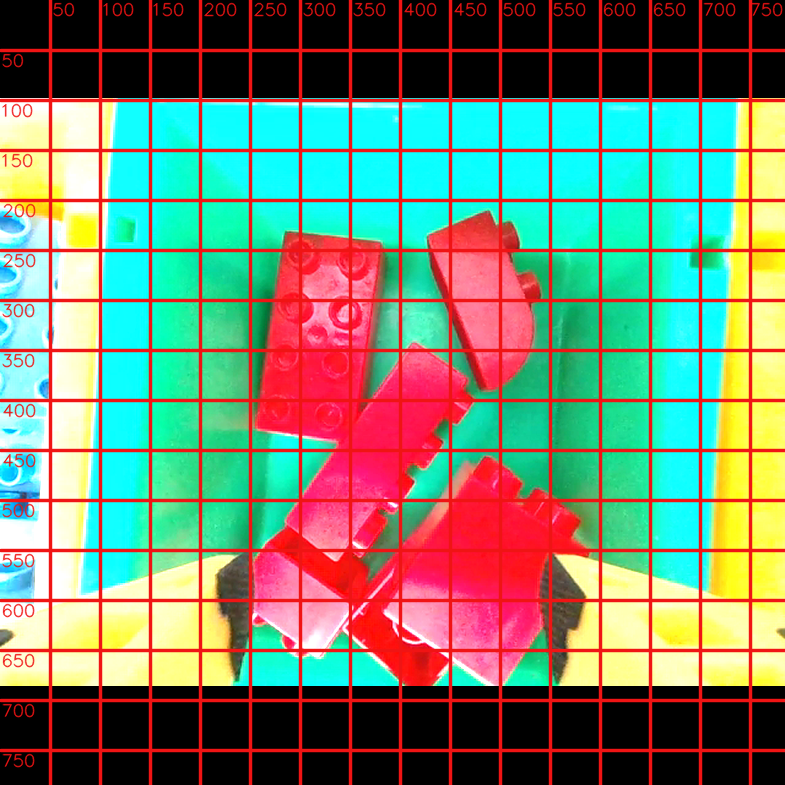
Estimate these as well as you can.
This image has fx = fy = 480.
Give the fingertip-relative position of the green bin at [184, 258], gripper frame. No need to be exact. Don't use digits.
Left by five centimetres, up by five centimetres, forward by four centimetres.
